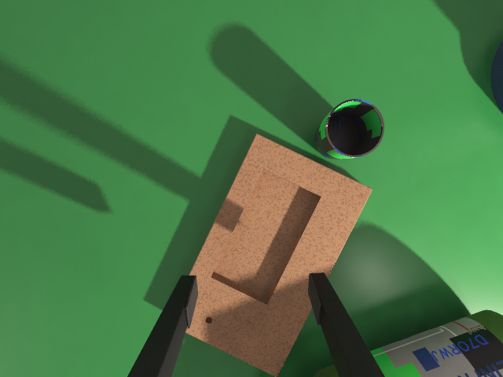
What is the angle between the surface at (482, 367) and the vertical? 42°
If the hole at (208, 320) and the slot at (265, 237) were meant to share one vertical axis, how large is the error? 74 mm
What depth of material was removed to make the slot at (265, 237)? 8 mm
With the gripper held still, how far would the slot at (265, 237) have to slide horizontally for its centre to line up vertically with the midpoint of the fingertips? 24 mm
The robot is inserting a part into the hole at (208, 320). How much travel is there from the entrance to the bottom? 3 mm
